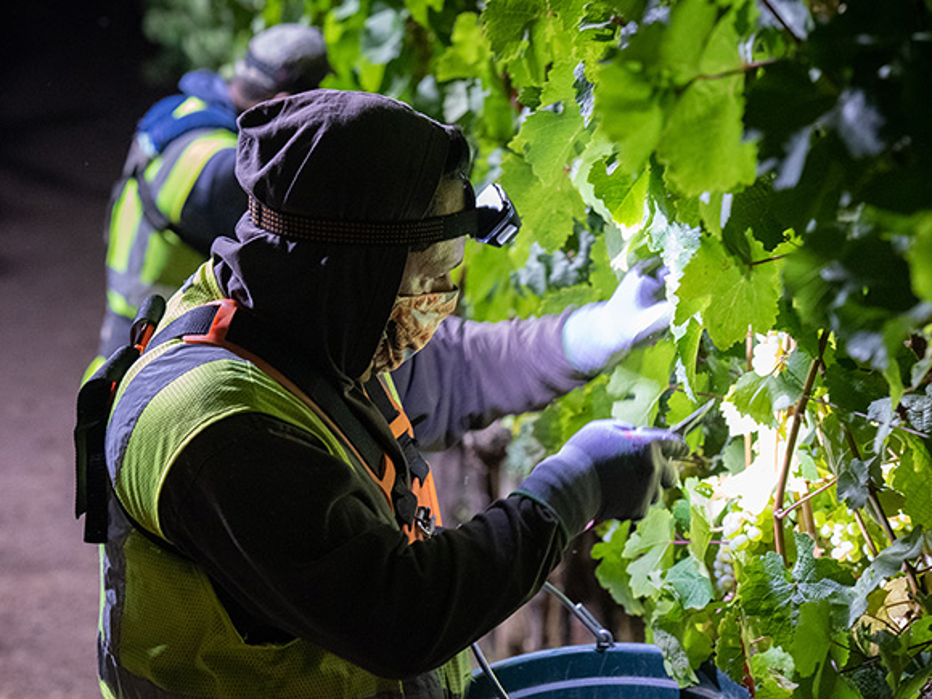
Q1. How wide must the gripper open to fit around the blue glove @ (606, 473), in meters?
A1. 0.12

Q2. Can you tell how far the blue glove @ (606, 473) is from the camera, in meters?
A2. 1.79

